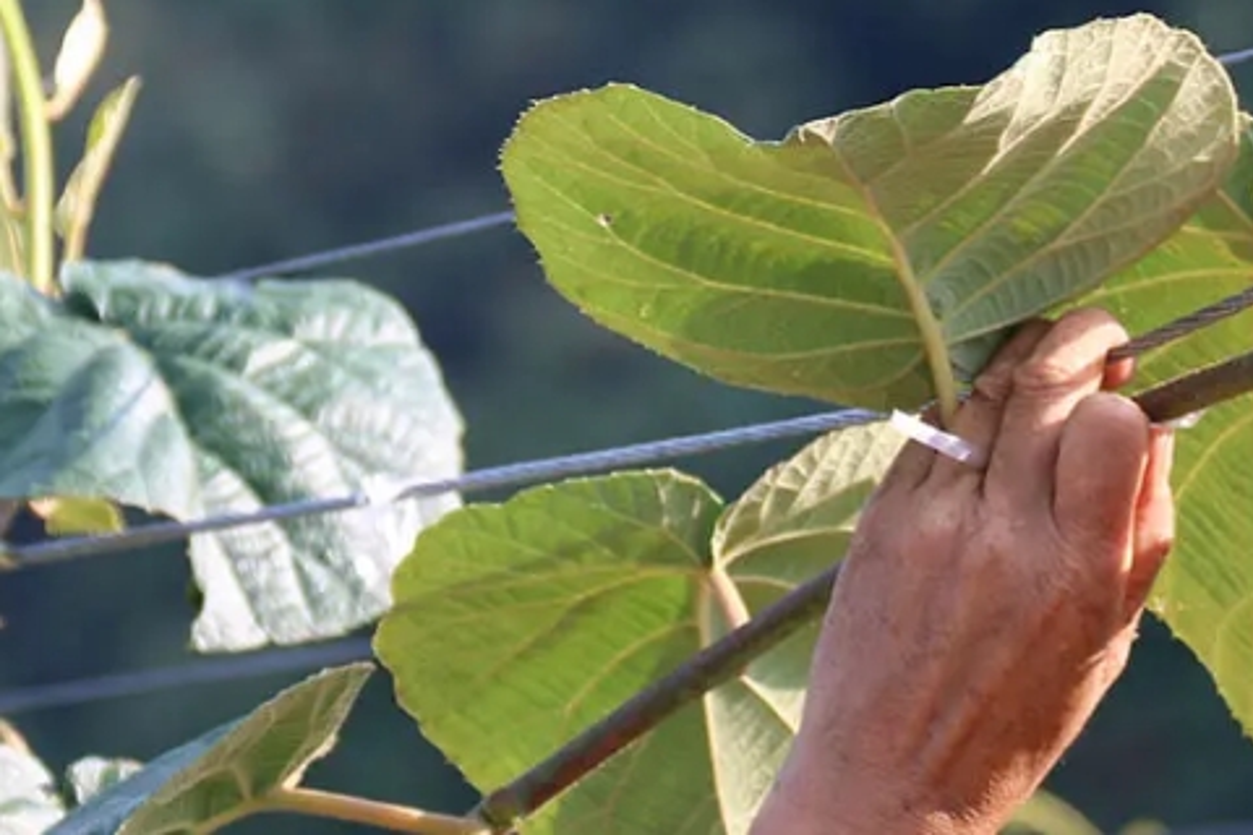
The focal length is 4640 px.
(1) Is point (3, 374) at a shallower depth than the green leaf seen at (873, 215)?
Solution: No.
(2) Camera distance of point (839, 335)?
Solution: 4.2 ft.
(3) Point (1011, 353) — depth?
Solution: 4.1 ft.
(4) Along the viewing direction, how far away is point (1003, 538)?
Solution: 4.0 ft.
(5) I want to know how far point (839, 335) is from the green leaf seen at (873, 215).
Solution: 0.2 ft.
